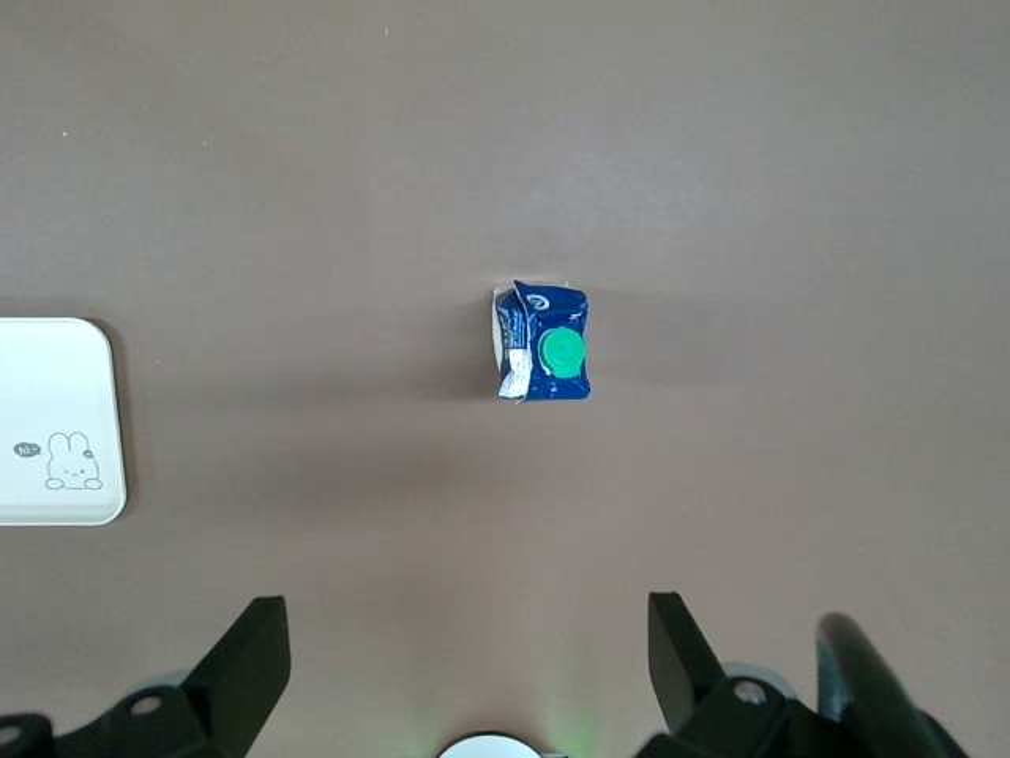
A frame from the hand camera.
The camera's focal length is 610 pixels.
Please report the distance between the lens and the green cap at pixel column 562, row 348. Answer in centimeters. 42.4 centimetres
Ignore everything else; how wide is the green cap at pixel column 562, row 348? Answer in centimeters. 3.1 centimetres
